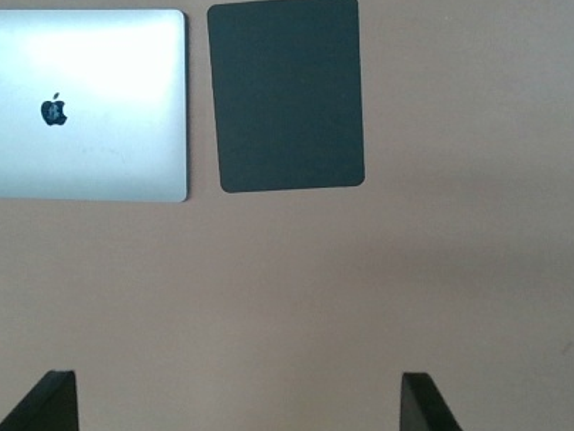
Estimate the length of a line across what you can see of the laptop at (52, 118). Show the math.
True size ≈ 21.1 cm
Endpoints: (52, 10), (52, 198)
Size in pixels = 198 - 10 = 188 px
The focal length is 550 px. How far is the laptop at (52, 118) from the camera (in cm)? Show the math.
Distance from the camera = focal length * true size / size in pixels = 550 * 21.1 / 188 = 61.7 cm
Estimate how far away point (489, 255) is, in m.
0.634
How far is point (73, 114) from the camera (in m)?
0.622
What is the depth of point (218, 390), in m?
0.681
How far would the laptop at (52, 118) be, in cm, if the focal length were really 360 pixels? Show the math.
Distance from the camera = focal length * true size / size in pixels = 360 * 21.1 / 188 = 40.4 cm
